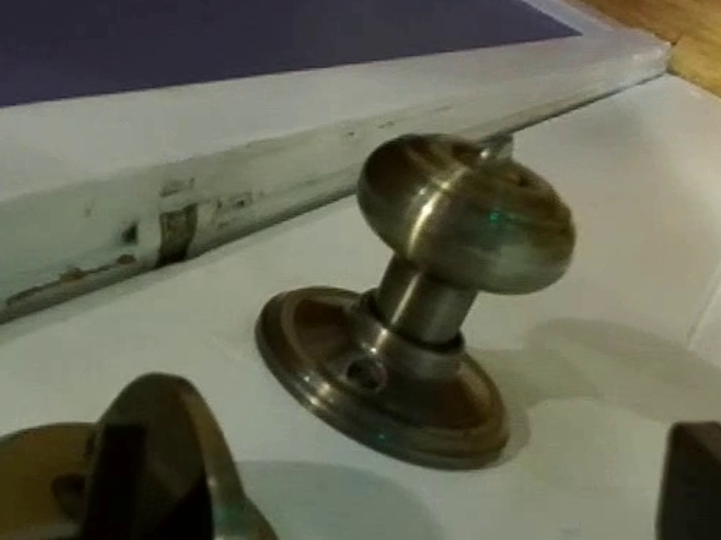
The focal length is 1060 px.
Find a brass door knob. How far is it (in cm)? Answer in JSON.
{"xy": [467, 215], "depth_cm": 23.0}
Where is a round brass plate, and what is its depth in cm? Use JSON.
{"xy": [10, 494], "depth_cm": 16.9}
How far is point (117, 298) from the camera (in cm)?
25.1
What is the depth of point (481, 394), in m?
0.261
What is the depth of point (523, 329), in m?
0.333
